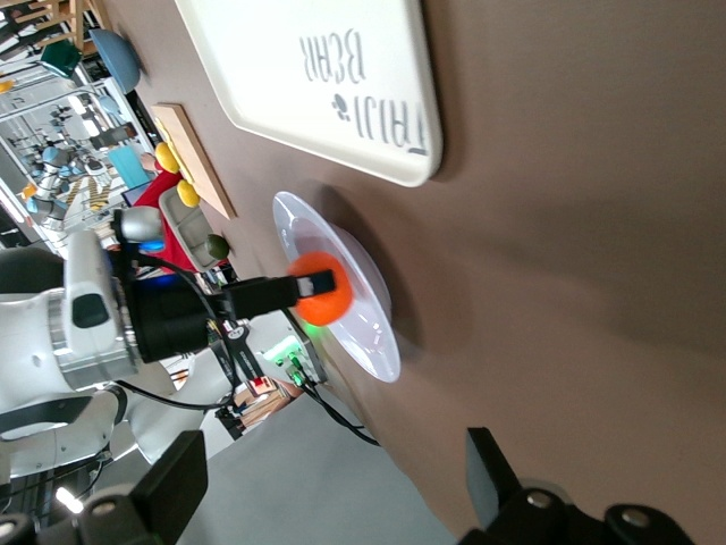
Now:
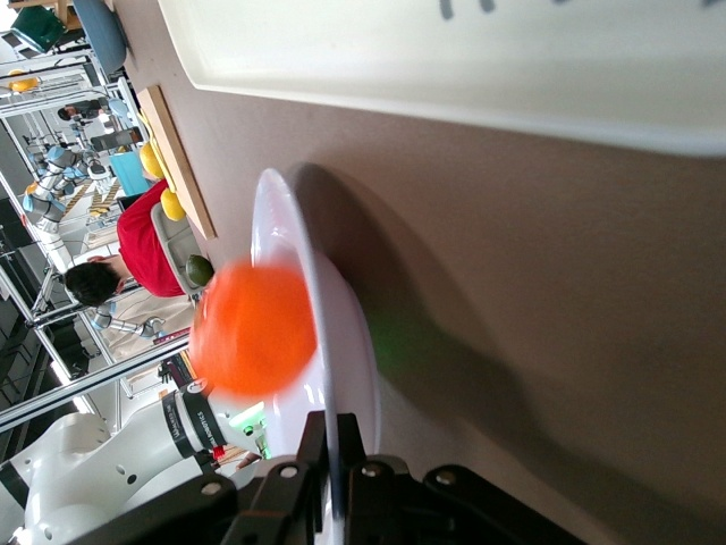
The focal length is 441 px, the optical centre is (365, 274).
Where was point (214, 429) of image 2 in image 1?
[254, 364]
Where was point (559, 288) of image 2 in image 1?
[409, 218]
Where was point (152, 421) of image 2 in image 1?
[207, 362]
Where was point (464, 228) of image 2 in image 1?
[381, 200]
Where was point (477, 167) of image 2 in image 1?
[379, 180]
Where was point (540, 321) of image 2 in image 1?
[408, 231]
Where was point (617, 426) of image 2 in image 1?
[432, 261]
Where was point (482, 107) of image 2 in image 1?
[375, 164]
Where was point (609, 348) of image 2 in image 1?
[423, 235]
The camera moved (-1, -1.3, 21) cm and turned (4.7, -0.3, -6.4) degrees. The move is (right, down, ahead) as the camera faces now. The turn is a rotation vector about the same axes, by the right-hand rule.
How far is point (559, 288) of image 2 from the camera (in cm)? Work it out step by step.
In image 1: (409, 218)
Lens distortion: small
Corrected for the turn = (409, 218) rotated by (-4.7, 0.3, 6.4) degrees = (415, 260)
Parallax in x = 415 − 559 = -144 px
Pixels from centre = 415 − 365 = 50 px
Depth = (focal length × move right − pixels from centre × move ahead) ÷ parallax = (441 × (-1) − 50 × 21) ÷ (-144) = (-441 − 1050) ÷ (-144) = -1491 ÷ (-144) = 10.4 cm
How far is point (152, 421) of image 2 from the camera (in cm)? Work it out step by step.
In image 1: (207, 362)
Lens distortion: small
Corrected for the turn = (207, 362) rotated by (-4.7, 0.3, 6.4) degrees = (196, 382)
Parallax in x = 196 − 152 = 44 px
Pixels from centre = 196 − 365 = -169 px
Depth = (focal length × move right − pixels from centre × move ahead) ÷ parallax = (441 × (-1) − (-169) × 21) ÷ 44 = (-441 − (-3549)) ÷ 44 = 3108 ÷ 44 = 70.6 cm
